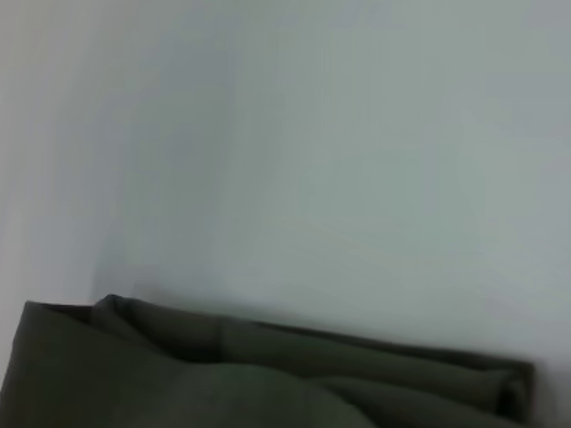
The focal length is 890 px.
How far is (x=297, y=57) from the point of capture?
0.365m

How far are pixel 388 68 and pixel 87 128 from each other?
0.217m

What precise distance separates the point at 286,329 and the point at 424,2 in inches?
5.07

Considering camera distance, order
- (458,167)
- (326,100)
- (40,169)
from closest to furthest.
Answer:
1. (458,167)
2. (326,100)
3. (40,169)

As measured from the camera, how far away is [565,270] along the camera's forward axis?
0.252 m

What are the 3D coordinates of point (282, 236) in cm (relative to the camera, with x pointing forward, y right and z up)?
(34.5, -0.1, -0.9)

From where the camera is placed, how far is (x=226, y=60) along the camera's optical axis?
403 millimetres

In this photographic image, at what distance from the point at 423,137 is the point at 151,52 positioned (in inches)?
7.79

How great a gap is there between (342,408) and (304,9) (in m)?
0.177

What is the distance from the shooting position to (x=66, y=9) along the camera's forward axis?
0.541 meters

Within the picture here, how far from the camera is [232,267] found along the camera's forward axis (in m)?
0.363

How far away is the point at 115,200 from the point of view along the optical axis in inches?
17.54

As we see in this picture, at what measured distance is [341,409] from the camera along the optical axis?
0.267 meters

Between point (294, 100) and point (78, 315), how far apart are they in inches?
5.14

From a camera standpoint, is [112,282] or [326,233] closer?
[326,233]

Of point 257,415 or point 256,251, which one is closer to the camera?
point 257,415

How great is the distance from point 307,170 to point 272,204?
2.2 cm

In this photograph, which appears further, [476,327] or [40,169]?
[40,169]

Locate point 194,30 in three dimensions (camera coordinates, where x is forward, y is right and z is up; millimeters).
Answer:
(430, -44, 89)

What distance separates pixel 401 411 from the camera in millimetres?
254

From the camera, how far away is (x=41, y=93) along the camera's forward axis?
53.8cm

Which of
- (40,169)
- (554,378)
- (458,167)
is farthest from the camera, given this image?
(40,169)

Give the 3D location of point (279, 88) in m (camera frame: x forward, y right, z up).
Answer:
(0.369, -0.002, 0.052)
